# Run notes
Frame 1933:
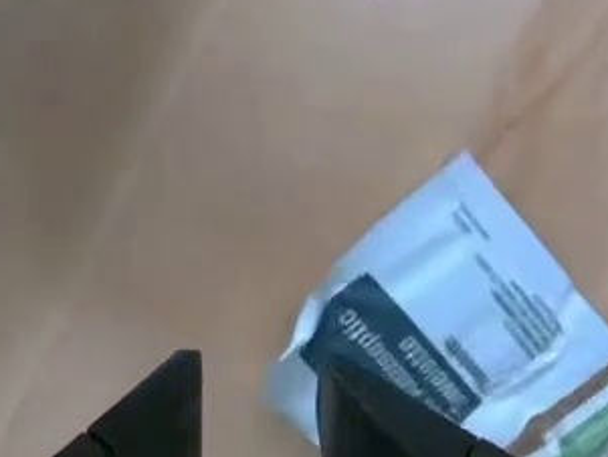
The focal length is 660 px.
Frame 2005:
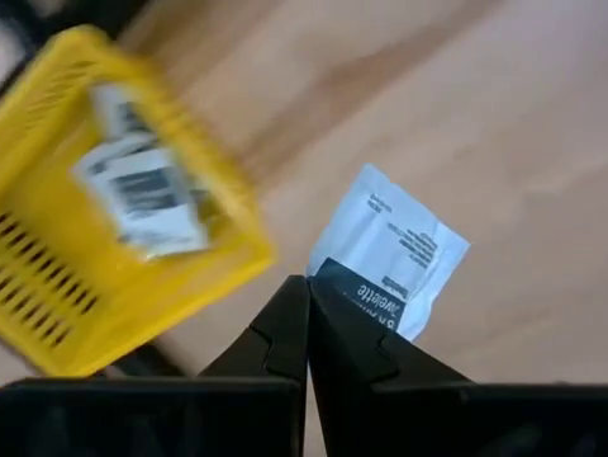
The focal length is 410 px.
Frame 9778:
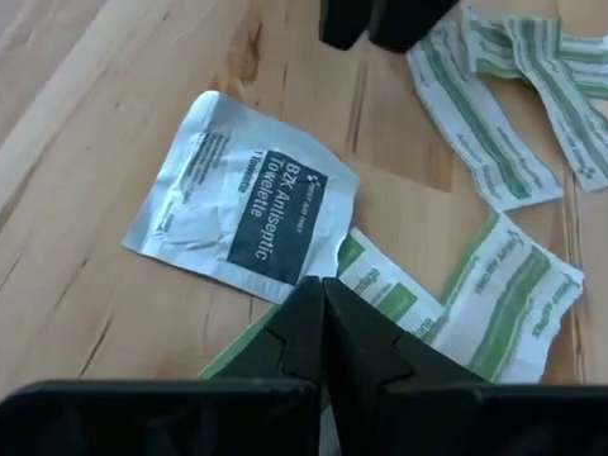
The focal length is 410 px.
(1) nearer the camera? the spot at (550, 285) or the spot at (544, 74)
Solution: the spot at (550, 285)
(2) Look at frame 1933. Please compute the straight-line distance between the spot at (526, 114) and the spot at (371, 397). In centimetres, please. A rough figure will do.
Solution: about 6 cm
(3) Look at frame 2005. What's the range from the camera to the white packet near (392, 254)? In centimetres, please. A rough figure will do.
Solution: about 11 cm
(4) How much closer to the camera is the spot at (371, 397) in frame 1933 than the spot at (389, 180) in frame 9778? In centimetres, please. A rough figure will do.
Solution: 4 cm
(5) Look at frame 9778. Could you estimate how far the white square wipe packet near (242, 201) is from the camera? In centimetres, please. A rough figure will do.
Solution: about 11 cm
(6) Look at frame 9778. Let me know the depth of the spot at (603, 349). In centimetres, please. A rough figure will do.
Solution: about 13 cm
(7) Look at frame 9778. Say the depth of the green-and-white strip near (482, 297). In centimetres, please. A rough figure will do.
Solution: about 12 cm
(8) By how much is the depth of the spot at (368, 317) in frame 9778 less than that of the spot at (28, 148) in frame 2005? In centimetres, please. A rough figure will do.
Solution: 11 cm
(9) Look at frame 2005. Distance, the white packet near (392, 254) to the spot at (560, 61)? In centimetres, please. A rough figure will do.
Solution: about 13 cm
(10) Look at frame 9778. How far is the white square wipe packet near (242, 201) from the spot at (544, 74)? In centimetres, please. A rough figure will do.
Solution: about 14 cm
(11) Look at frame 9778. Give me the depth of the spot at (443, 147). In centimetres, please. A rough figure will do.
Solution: about 14 cm
